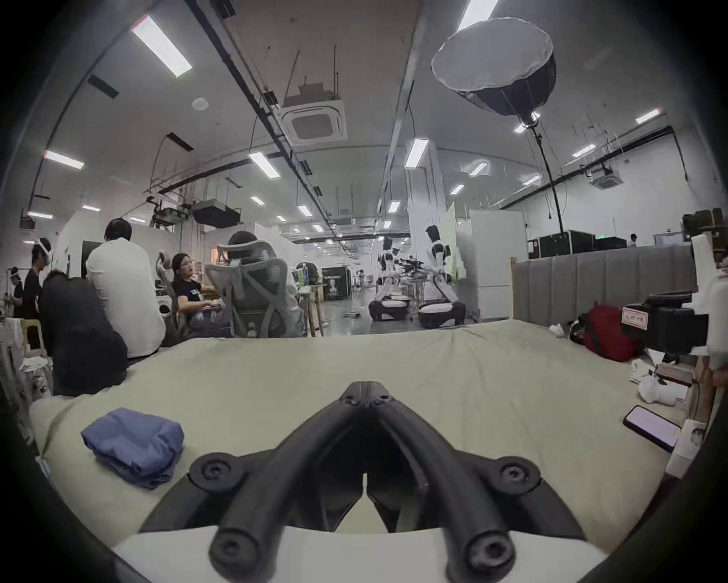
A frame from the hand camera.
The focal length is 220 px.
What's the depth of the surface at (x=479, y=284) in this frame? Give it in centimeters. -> 297.4 cm
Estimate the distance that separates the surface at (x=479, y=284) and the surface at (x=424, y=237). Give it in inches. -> 127.1 in
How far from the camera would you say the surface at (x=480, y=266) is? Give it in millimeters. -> 2957 mm
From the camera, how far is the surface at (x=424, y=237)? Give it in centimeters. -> 586.5 cm
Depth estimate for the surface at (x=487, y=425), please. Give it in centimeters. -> 30.5 cm
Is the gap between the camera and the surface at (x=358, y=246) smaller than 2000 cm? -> yes
